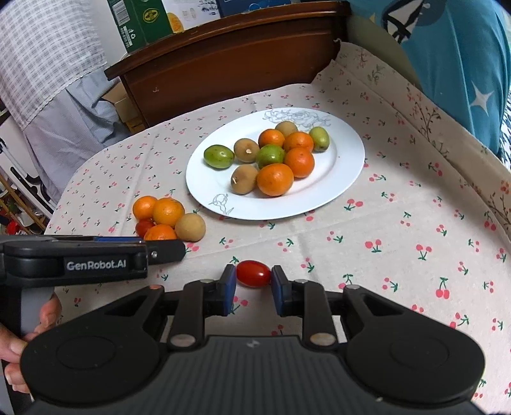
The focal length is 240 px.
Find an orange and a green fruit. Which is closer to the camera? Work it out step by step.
Orange: at (275, 179), depth ≈ 20.7 cm
Green fruit: at (219, 156), depth ≈ 25.9 cm
Compare the depths: 20.7 < 25.9
Closer: orange
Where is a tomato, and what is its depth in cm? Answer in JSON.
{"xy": [254, 274], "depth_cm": 14.8}
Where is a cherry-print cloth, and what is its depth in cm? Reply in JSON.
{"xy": [419, 231], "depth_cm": 16.2}
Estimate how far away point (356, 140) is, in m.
0.240
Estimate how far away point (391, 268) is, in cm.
15.2
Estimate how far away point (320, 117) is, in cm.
28.8
